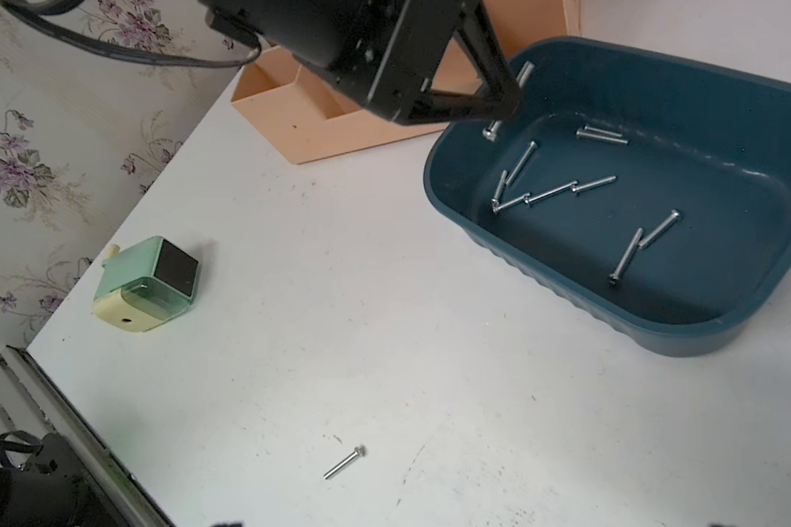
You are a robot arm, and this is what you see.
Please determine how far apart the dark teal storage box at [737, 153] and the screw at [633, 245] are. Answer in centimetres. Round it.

That's roughly 9 cm.

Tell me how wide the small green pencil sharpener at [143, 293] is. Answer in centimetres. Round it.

Probably around 9 cm.

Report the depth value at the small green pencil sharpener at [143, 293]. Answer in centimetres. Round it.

47 cm or so.

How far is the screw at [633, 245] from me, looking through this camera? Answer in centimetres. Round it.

About 33 cm.

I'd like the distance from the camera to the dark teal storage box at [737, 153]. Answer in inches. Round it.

Somewhere near 13 in.

